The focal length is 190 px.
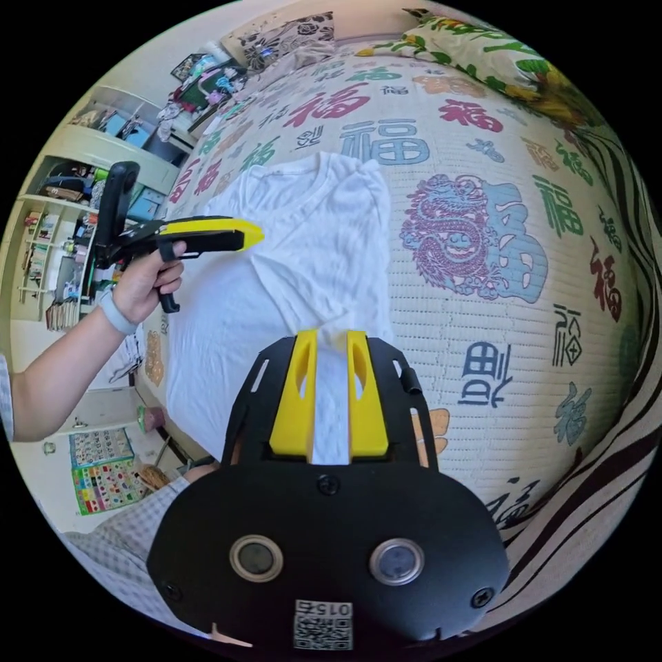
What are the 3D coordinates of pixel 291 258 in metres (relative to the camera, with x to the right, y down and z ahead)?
(-0.066, -0.124, 0.295)

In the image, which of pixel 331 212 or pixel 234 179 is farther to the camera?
pixel 234 179

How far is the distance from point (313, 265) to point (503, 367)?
302 mm

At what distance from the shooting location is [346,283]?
26.3cm

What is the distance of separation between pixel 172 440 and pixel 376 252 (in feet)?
9.470

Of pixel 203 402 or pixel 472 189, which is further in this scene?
pixel 203 402

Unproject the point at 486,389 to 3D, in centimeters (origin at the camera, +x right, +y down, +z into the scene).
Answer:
(19.7, 6.8, 19.6)

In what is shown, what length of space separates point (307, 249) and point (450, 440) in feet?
1.138

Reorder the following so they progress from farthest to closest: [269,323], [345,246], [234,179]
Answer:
[234,179]
[269,323]
[345,246]

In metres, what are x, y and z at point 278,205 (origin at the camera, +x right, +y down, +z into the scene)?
(-0.102, -0.246, 0.312)

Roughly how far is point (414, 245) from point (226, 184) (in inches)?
21.79

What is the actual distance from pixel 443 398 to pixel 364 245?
229 mm

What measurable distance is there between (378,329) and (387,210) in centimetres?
17.4

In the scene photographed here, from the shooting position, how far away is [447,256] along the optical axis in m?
0.214

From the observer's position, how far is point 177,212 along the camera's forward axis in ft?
1.829

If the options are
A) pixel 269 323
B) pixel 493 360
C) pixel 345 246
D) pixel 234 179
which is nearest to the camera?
pixel 493 360

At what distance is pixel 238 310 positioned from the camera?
0.342 m

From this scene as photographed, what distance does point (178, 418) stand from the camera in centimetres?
47.2

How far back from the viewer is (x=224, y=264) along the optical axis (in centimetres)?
36.2

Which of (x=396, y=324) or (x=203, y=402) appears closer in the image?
(x=396, y=324)

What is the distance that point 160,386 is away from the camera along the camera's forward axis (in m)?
0.530

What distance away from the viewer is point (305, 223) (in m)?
0.287

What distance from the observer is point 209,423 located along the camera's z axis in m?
0.397
